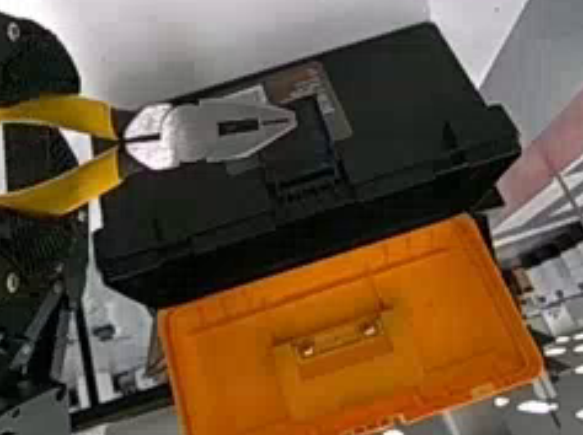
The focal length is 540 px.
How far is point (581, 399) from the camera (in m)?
7.183
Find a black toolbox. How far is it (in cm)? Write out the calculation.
Position in the image: (399, 151)
Edge pixels: (105, 224), (485, 104)
Apparent size = sqrt((485 - 105)^2 + (224 - 104)^2) = 398 px
Real size ≈ 32.6 cm
Distance = focal length * real size / apparent size = 540 * 32.6 / 398 = 44.2 cm
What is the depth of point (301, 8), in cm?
42.1
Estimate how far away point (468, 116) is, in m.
0.430
